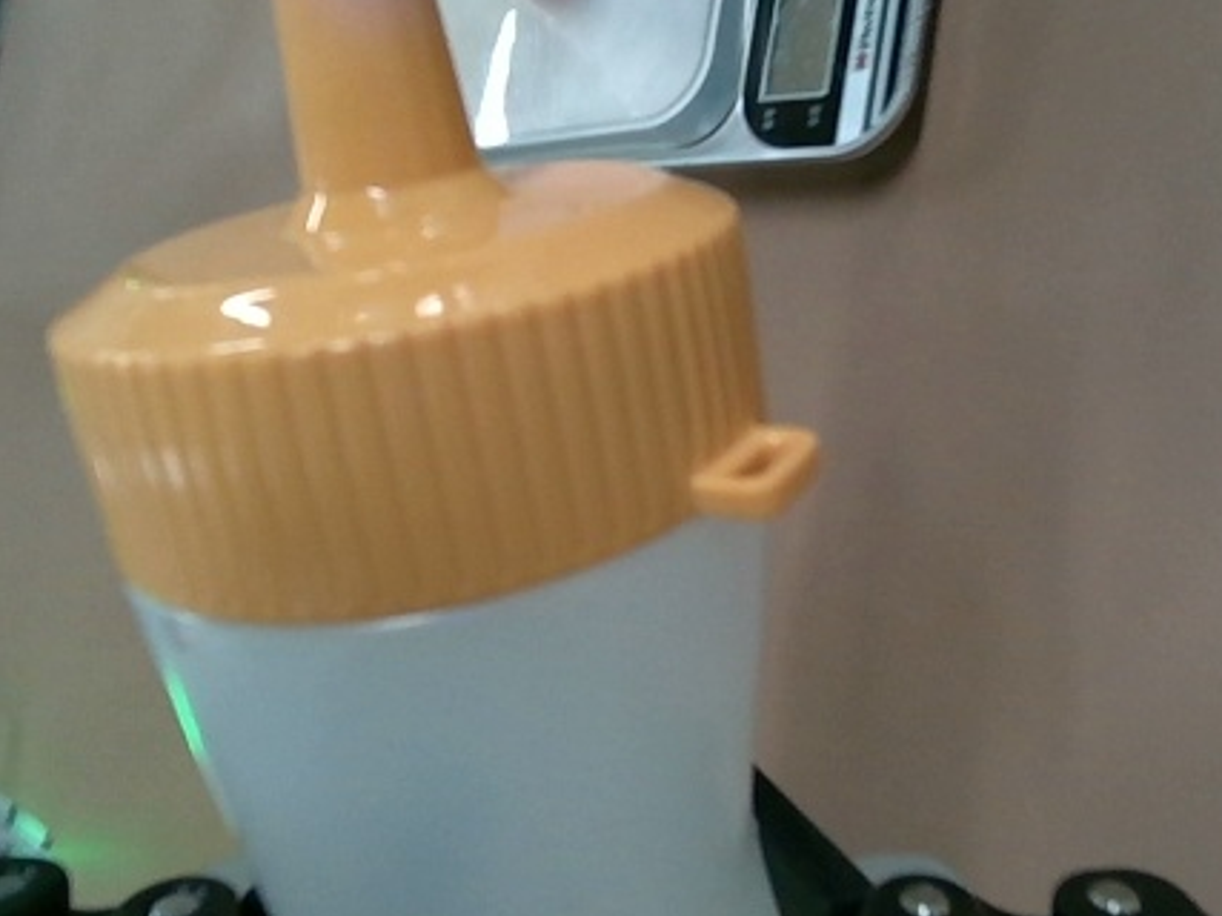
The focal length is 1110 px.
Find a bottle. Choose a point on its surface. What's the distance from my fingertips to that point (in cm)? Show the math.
Where the fingertips would meet: at (615, 794), depth ~ 16.4 cm
Bottle: at (436, 465), depth ~ 7.5 cm
Ahead = object depth - fingertip depth = 7.5 - 16.4 = -8.9 cm
Right of the fingertips ~ -0.6 cm
Down from the fingertips ~ -5.5 cm
Straight-line distance = sqrt(ahead**2 + right**2 + down**2) = sqrt((-8.9)**2 + (-0.6)**2 + (-5.5)**2) = 10.5 cm
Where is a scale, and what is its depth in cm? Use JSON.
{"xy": [742, 27], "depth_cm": 31.6}
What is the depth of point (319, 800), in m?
0.086
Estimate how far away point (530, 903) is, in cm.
9.1
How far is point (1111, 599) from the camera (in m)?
0.251
